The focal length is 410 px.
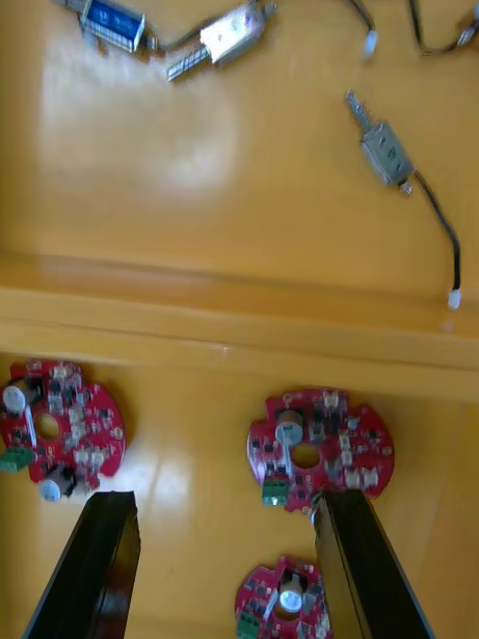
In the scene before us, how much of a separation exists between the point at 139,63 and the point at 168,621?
0.380 metres

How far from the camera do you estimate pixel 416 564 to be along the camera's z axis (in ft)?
0.962

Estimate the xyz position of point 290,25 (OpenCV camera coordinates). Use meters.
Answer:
(0.026, -0.150, 0.204)

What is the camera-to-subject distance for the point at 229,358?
185mm

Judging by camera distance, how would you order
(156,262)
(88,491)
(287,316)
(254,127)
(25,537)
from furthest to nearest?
(25,537)
(88,491)
(156,262)
(254,127)
(287,316)

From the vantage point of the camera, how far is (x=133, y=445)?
271mm

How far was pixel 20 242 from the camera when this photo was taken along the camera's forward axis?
9.30 inches

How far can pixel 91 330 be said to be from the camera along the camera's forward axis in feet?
0.599

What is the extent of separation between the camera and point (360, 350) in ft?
0.602

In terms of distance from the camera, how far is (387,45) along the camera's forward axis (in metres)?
0.205

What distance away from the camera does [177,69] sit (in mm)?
202

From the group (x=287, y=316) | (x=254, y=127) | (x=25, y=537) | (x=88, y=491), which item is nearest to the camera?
(x=287, y=316)

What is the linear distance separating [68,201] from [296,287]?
14.1 cm

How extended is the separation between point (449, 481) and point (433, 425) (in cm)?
4.1

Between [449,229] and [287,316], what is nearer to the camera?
[287,316]

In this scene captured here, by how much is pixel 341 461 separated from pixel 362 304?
0.105 metres

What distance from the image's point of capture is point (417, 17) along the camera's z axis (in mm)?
179

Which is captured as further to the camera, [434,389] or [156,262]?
[156,262]

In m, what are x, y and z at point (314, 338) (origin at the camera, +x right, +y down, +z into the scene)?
(0.033, 0.008, 0.182)

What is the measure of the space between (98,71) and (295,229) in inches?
5.35

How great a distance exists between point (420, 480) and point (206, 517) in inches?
5.79

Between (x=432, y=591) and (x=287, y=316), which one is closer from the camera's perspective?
(x=287, y=316)

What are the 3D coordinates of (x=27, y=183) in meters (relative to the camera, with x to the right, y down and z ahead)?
(-0.121, -0.078, 0.228)
